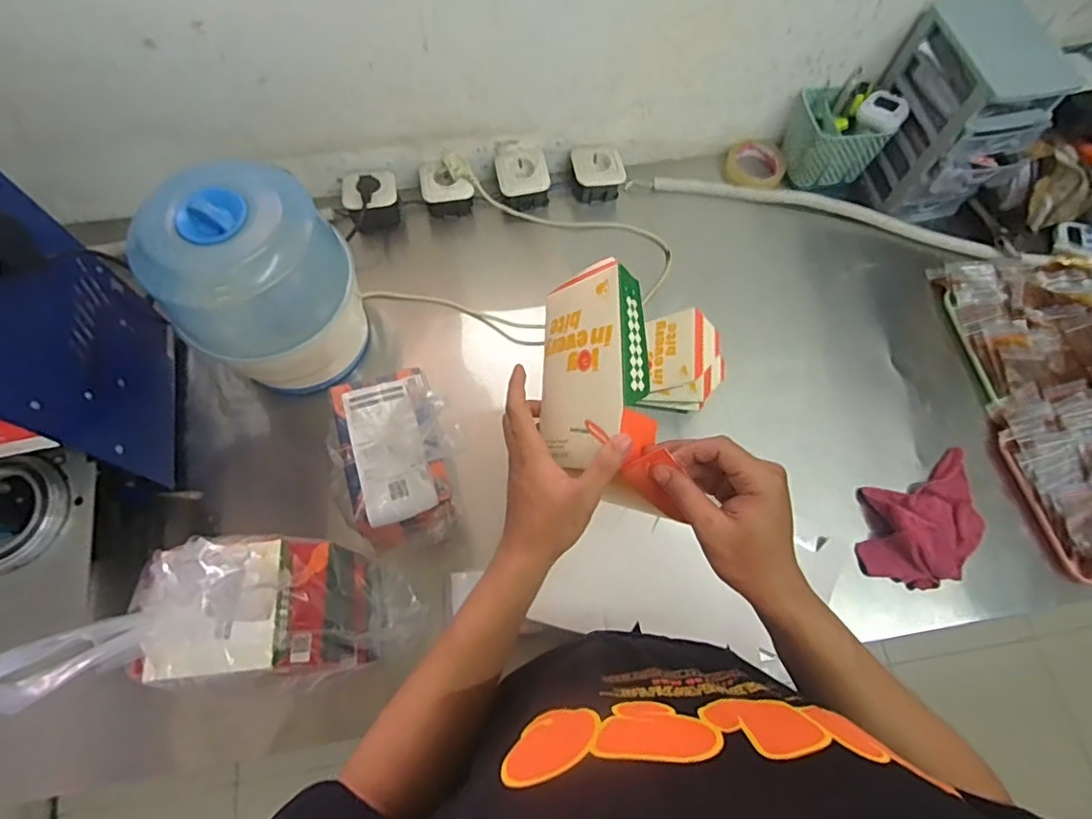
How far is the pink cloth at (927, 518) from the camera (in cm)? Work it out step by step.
Edge pixels: (949, 448), (948, 580)
Physical size ≈ 17.7 cm
Size in the image = √((949 − 948)² + (580 − 448)²) = 132 px
Focal length ≈ 560 px
Depth = focal length × physical size / size in the image = 560 × 17.7 / 132 = 75.1 cm
